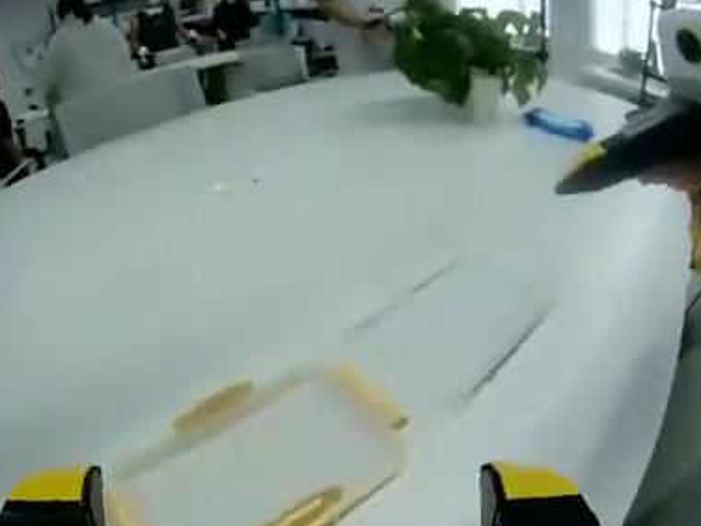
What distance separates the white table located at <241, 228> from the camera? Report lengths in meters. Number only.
0.469

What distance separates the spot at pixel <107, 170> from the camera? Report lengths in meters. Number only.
0.702

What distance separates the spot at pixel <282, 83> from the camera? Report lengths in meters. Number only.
2.481

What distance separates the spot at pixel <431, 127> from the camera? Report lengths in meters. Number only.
0.808

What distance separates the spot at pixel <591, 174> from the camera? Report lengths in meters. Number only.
0.228

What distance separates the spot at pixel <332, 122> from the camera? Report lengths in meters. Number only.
0.845

